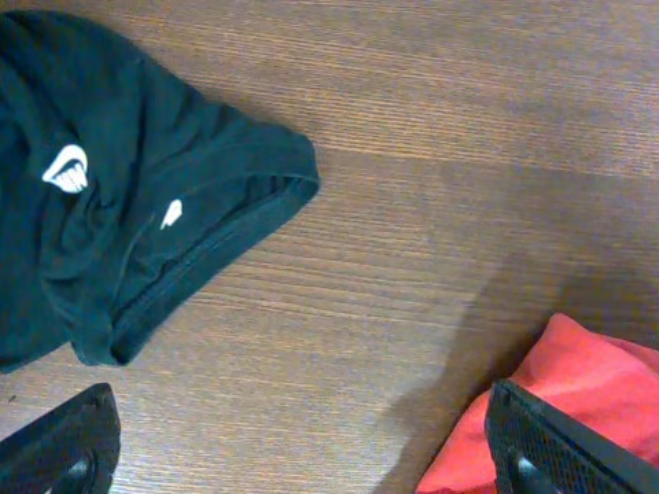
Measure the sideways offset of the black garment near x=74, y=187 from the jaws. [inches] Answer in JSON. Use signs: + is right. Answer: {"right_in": -5.2}
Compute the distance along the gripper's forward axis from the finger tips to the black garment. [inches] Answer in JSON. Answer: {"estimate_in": 6.8}
